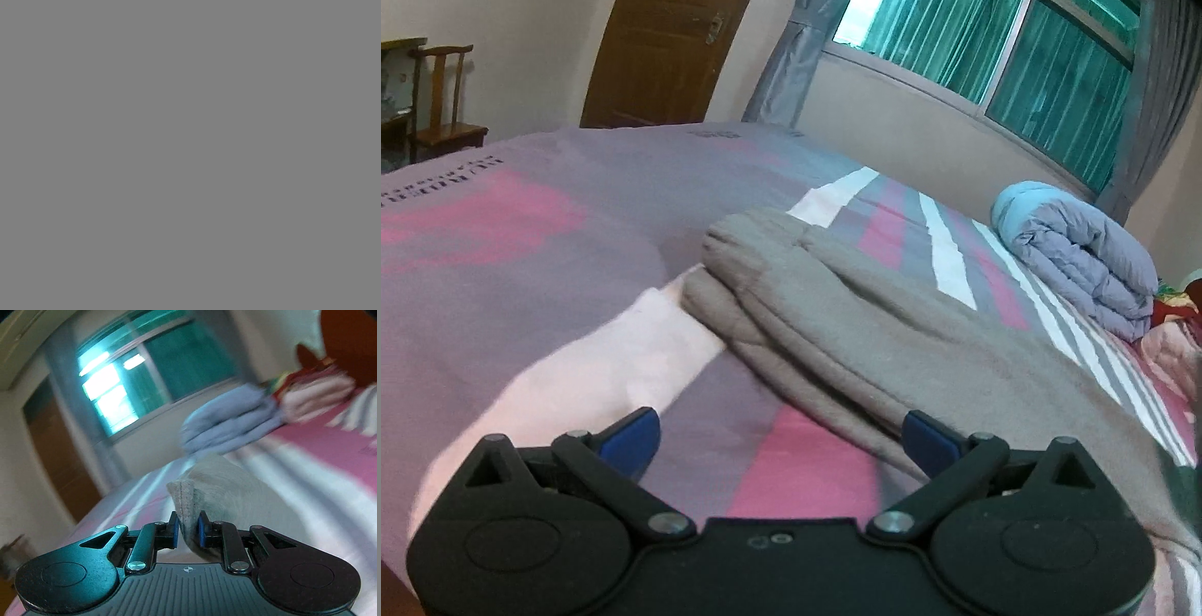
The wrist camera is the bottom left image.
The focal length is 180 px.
Question: Please tell me whether the point at [275, 455] or the point at [66, 385] is farther from the camera.
Answer: The point at [66, 385] is farther.

Question: Please tell me whether the point at [110, 339] or the point at [312, 380] is farther from the camera.
Answer: The point at [110, 339] is farther.

Question: What distance separates the point at [181, 354] from the point at [66, 385]?
Answer: approx 129 cm

Question: is the point at [181, 354] further away than 300 cm from cam
Answer: No.

